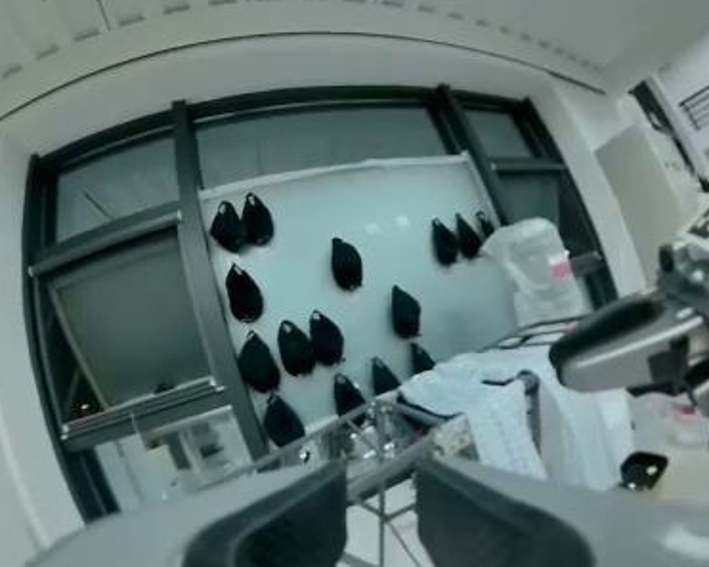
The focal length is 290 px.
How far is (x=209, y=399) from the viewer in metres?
1.053

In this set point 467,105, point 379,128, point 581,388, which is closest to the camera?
point 581,388

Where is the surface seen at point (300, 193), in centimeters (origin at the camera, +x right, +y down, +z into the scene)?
(-27.6, -46.5, 146.2)

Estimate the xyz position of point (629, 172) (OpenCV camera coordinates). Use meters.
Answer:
(1.873, -0.826, 1.450)

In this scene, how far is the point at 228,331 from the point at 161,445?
0.688m

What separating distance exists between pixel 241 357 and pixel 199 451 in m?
0.538

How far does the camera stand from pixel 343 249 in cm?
133.3

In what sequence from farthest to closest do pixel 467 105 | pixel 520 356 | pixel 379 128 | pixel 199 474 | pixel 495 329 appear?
1. pixel 467 105
2. pixel 379 128
3. pixel 495 329
4. pixel 199 474
5. pixel 520 356

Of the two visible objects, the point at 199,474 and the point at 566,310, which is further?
the point at 199,474

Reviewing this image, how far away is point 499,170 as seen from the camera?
171.5 centimetres

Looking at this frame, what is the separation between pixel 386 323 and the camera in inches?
54.40

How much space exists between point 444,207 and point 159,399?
1.735 metres

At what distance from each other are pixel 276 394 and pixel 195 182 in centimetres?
105.7

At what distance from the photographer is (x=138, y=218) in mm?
1157

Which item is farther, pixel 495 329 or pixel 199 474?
pixel 495 329

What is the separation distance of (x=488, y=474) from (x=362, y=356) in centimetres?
127.8

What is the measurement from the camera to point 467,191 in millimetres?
1707

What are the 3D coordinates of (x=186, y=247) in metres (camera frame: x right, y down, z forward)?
(-0.725, -0.166, 1.163)

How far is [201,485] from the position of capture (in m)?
1.111

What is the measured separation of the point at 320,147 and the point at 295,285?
0.864 meters

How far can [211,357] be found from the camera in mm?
1076

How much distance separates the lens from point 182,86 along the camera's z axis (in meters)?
1.269

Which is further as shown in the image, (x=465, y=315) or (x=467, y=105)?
(x=467, y=105)
